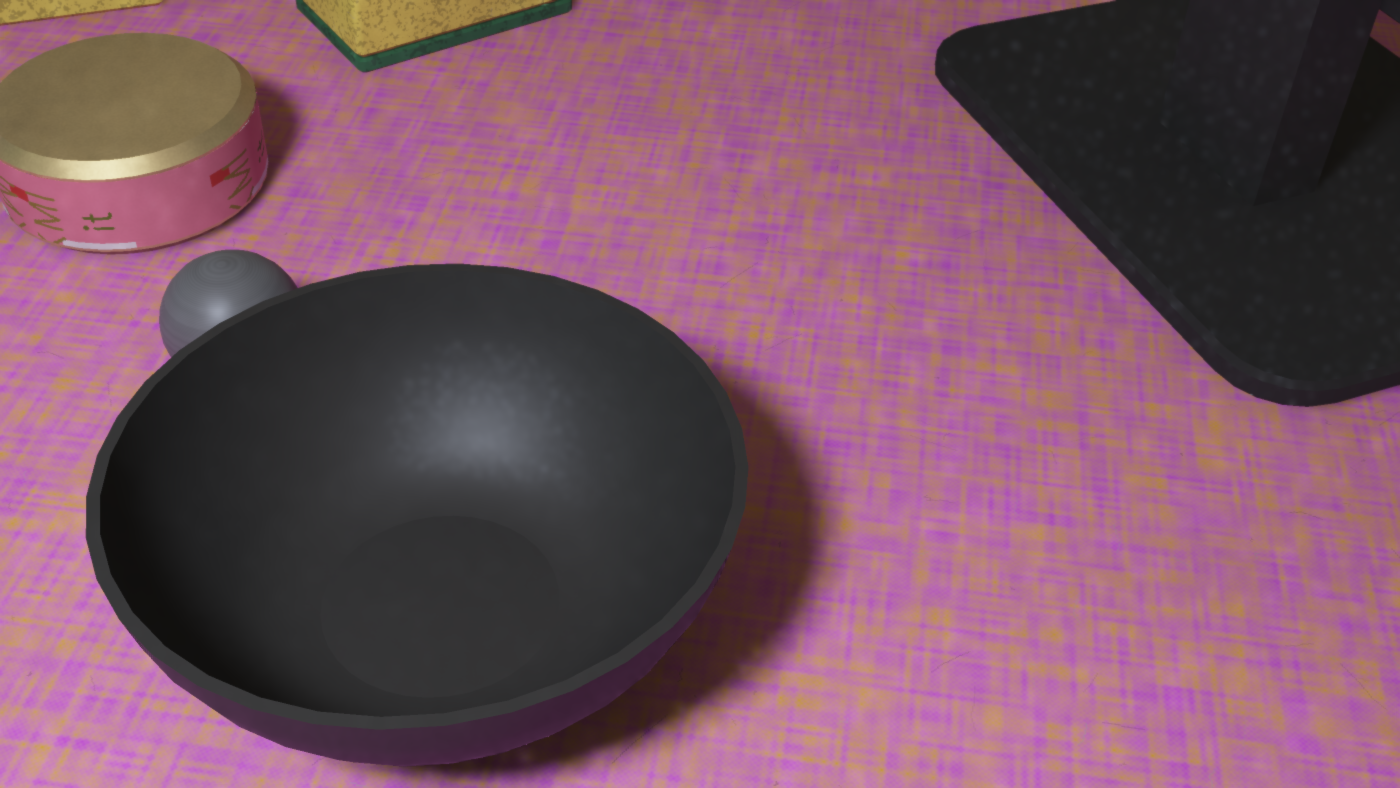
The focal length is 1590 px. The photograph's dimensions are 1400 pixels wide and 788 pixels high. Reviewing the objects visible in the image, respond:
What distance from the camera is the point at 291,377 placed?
411 mm

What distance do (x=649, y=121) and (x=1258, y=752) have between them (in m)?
0.305

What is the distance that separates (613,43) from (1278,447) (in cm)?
29.3

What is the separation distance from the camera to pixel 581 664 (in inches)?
14.88

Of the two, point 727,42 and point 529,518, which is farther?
point 727,42

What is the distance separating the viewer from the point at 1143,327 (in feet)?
1.610

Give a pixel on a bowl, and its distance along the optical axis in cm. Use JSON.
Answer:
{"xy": [418, 510], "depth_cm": 41.7}

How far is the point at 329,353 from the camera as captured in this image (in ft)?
1.362

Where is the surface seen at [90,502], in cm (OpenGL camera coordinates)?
(-13.4, -2.4, -34.9)

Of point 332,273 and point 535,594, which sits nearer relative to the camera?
point 535,594

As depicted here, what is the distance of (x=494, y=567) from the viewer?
1.325 ft

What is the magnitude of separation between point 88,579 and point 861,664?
19.6cm

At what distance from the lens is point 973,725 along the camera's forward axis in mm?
377

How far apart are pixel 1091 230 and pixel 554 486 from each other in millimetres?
208

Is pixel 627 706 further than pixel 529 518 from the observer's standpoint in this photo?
No

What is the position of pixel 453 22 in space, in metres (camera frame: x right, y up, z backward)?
(-0.092, 0.139, -0.595)

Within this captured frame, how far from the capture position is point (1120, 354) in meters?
0.481

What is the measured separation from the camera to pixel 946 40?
0.598 m
